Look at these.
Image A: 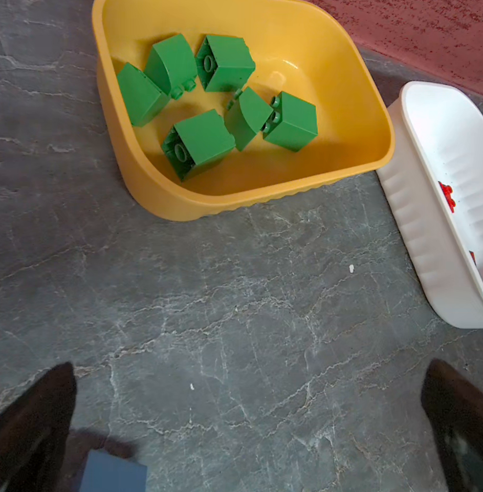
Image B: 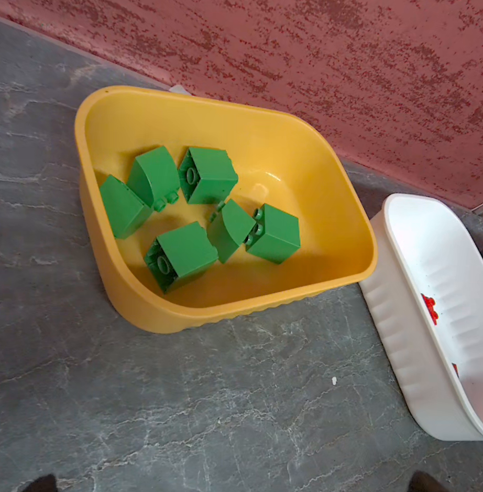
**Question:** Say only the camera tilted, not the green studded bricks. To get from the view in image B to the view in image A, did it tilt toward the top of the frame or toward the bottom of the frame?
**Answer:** Toward the bottom of the frame

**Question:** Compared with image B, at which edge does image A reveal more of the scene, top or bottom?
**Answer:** Bottom

